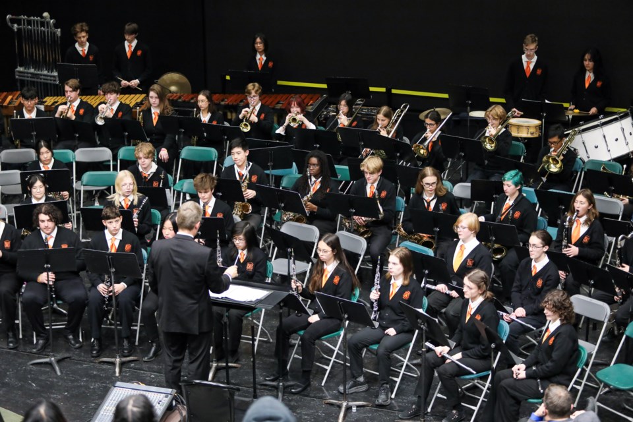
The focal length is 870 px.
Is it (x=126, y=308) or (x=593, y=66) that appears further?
(x=593, y=66)

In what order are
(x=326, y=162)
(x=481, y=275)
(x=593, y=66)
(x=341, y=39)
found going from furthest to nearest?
1. (x=341, y=39)
2. (x=593, y=66)
3. (x=326, y=162)
4. (x=481, y=275)

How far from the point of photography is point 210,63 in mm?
16000

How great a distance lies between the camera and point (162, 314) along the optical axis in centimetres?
670

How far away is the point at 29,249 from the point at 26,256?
7.7 inches

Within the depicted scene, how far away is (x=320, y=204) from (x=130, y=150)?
2.95m

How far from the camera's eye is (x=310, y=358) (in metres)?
7.80

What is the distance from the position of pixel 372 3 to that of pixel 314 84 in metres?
1.70

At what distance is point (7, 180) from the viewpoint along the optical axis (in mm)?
10453

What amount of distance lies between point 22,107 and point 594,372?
9.06m

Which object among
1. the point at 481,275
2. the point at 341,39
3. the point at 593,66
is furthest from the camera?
the point at 341,39

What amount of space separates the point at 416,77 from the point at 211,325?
8457mm

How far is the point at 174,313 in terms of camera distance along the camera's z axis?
6.64m

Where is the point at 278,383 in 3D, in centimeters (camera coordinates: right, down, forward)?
(-34, 154, 772)

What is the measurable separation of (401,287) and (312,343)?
0.95 metres

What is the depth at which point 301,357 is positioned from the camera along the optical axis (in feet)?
27.5

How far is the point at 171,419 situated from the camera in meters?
5.75

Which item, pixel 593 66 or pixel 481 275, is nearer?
pixel 481 275

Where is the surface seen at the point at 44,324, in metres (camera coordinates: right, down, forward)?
(-2.80, 1.17, 8.92)

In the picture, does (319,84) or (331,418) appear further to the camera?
(319,84)

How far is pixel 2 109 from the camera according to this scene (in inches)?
509

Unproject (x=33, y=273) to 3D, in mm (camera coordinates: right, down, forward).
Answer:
(-2771, 618, 8492)

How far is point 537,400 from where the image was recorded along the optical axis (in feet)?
22.3
